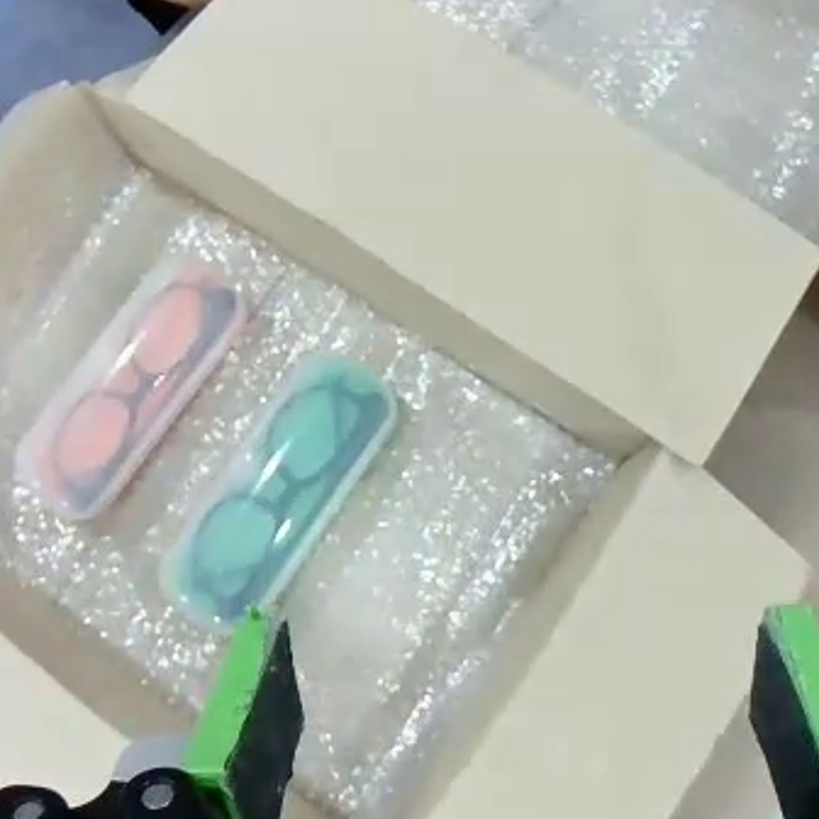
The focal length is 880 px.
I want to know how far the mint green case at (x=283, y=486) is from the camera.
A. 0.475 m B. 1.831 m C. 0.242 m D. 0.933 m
A
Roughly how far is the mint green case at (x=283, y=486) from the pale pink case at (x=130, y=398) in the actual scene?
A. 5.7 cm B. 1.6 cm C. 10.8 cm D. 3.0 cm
C
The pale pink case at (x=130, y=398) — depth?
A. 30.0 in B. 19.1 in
B
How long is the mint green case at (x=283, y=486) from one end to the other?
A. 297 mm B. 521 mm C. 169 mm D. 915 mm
C
